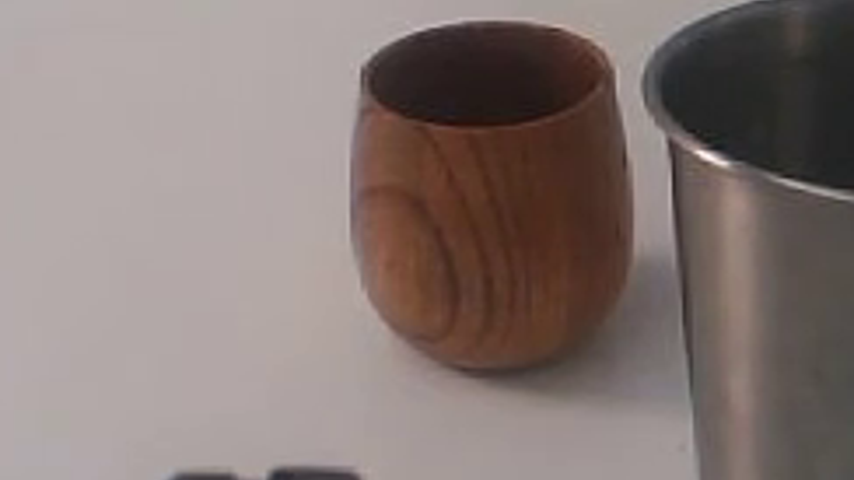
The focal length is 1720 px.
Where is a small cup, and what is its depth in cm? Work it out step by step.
Location: (491, 211)
Edge pixels: (491, 22), (491, 369)
Apparent size = 369 - 22 = 347 px
Actual size ≈ 8.8 cm
Distance = focal length * actual size / apparent size = 1720 * 8.8 / 347 = 43.6 cm
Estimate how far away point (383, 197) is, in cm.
41.8
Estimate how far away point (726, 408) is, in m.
0.325
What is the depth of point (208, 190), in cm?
54.8
